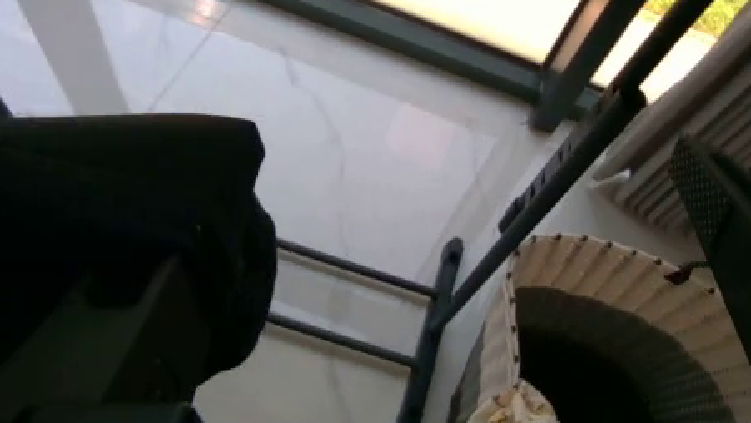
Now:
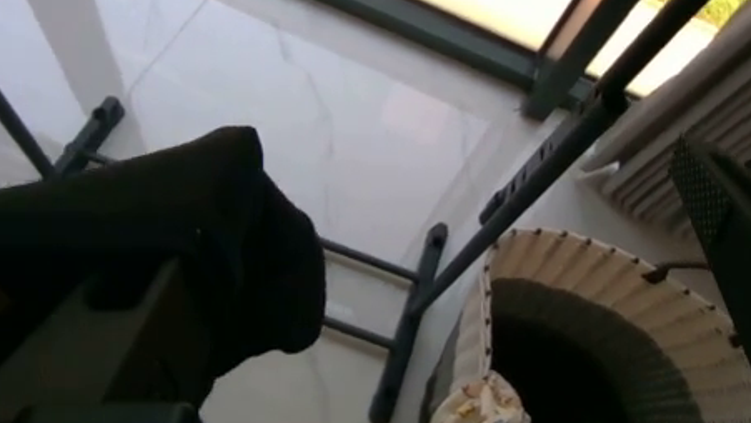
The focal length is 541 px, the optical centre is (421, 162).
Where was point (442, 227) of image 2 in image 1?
[457, 241]
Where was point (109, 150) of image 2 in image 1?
hidden
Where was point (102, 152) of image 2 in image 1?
hidden
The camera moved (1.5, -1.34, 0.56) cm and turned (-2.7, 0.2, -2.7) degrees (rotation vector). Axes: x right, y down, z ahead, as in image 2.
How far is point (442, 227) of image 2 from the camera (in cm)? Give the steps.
Same point in image 1: (457, 241)
Lens distortion: small
With the camera's turn undone = (457, 241) rotated by (2.7, -0.2, 2.7) degrees = (452, 217)
Shift in x = 452 - 442 = 10 px
Pixels from centre = 452 - 421 = 31 px
Depth = (focal length · move right - pixels from centre · move ahead) / shift = (541 · 1.5 - 31 · 0.56) / 10 = (811.5 - 17.36) / 10 = 794.14 / 10 = 79.4 cm
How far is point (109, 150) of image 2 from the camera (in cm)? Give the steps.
Same point in image 1: hidden, so can't triangulate
Estimated depth ≈ 76.6 cm
